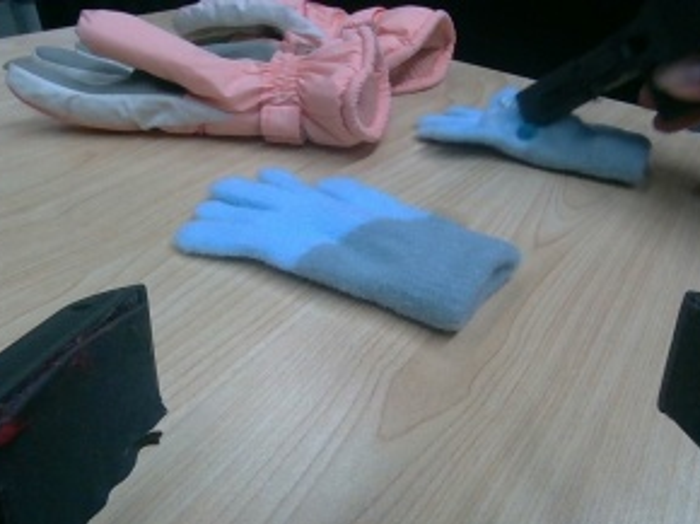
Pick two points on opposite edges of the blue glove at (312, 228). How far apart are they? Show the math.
Actual span: about 13.2 cm
Endpoints: (210, 197), (501, 286)
Apparent span = sqrt((501 - 210)^2 + (286 - 197)^2) = 304 px
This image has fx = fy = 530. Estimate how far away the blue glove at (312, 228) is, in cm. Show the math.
Distance from the camera = focal length * actual span / apparent span = 530 * 13.2 / 304 = 23.0 cm
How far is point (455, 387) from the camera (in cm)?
16.9
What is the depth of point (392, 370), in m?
0.173
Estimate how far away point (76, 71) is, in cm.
29.9
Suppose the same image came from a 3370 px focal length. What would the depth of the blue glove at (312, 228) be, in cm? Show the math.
Distance from the camera = focal length * actual span / apparent span = 3370 * 13.2 / 304 = 146.3 cm
